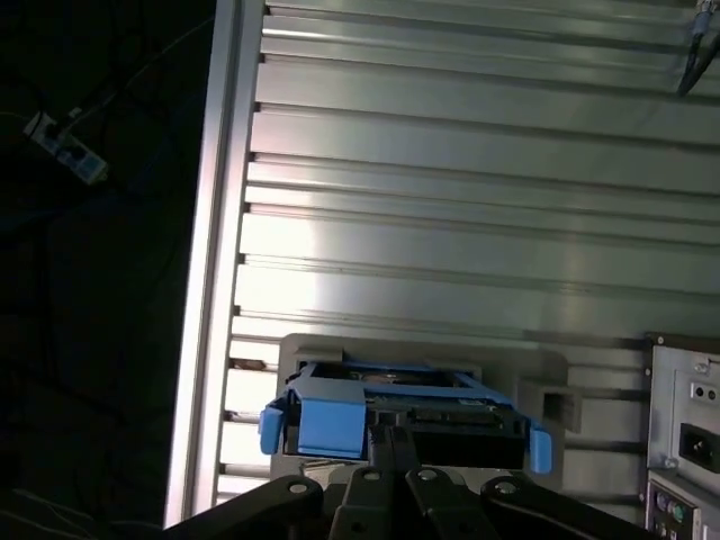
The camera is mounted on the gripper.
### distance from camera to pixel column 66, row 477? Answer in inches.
43.8

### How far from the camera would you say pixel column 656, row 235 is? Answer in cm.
34.8

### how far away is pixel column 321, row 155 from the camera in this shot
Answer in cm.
34.5

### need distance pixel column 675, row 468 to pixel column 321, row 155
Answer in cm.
34.8

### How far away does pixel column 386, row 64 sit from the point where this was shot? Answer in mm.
349

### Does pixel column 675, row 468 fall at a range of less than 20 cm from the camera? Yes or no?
no

